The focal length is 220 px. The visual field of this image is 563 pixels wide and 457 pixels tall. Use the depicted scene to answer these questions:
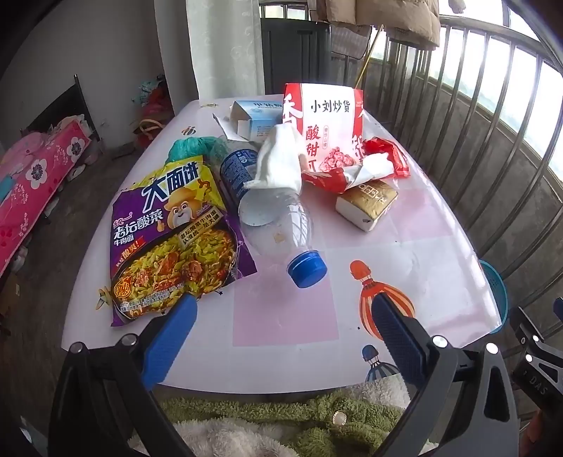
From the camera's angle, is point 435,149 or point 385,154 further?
point 435,149

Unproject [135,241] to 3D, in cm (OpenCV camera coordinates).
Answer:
(-18.1, 0.6, 22.6)

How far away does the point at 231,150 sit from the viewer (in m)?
0.25

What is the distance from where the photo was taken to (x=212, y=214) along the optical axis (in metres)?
0.23

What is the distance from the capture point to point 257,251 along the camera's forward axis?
0.743ft

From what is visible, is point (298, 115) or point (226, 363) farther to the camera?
point (298, 115)

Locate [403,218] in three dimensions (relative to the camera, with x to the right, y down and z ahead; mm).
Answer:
(161, -24, 251)

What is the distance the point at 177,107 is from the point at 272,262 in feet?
3.58

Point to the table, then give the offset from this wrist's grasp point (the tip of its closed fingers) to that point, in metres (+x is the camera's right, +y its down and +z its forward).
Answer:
(404, 246), offset (0.146, -0.023, 0.094)

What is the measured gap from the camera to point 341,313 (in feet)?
0.60

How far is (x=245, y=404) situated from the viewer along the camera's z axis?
0.14 m

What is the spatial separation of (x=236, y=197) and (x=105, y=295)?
0.664 feet

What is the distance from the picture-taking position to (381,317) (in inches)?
3.56

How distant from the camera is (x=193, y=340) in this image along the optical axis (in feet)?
0.55

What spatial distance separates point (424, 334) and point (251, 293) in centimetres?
15.9

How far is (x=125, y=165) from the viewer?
126.3cm

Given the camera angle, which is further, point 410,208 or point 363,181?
point 410,208

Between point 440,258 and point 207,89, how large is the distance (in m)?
0.97
